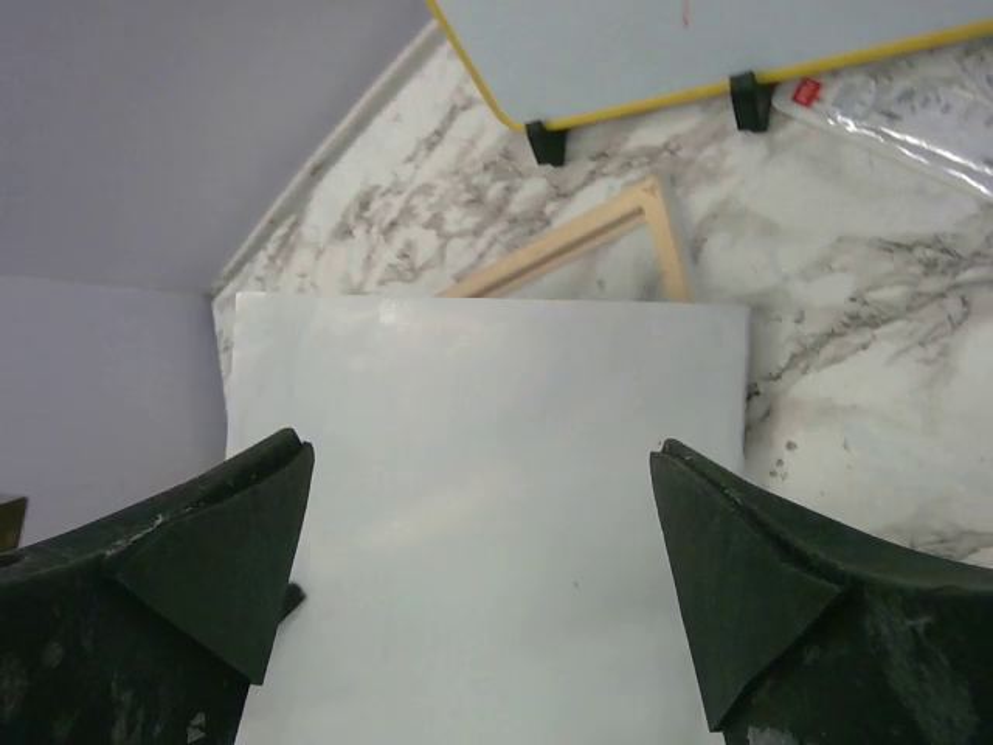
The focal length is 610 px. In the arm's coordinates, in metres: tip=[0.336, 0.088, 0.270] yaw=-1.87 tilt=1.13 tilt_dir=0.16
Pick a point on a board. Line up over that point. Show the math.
Board: pixel (481, 567)
Where the gripper would land: (818, 433)
Gap right in the image ≈ -0.142 m
Gap up in the image ≈ -0.071 m
Image right, in the arm's axes = (cos(yaw), sin(yaw)) = (cos(-1.87), sin(-1.87)) = (-0.295, -0.956)
Image up, in the arm's axes = (-sin(yaw), cos(yaw)) = (0.956, -0.295)
Move = gap right * image right + gap up * image up = -0.142 * (-0.295, -0.956) + (-0.071) * (0.956, -0.295) = (-0.026, 0.157) m
Target = tip + move = (0.336, 0.088) + (-0.026, 0.157) = (0.310, 0.245) m
Distance to move = sqrt((-0.026)^2 + 0.157^2) = 0.159 m
Lined up before the move (within 0.02 m)? 0.159 >= 0.02, so no
